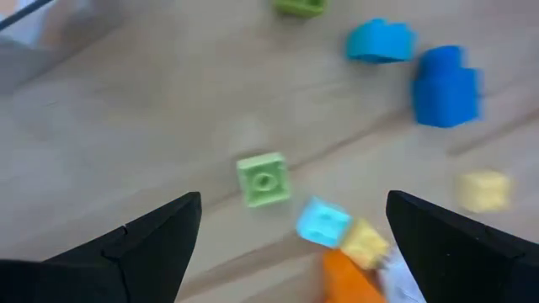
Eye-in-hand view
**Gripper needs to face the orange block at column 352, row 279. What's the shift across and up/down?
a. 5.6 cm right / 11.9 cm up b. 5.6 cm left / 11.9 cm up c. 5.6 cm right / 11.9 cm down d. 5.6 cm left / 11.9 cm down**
c

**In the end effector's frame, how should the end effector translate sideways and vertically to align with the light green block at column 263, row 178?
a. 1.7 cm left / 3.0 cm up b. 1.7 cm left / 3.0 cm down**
b

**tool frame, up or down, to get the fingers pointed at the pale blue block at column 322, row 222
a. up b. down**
b

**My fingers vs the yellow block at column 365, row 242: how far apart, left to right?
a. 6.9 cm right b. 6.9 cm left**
a

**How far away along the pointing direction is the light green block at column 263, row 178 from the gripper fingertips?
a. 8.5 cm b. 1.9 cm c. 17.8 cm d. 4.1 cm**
a

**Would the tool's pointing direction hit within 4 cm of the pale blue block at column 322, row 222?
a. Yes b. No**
b

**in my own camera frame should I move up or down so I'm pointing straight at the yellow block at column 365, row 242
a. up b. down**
b

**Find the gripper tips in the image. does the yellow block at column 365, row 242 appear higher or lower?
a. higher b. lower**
b

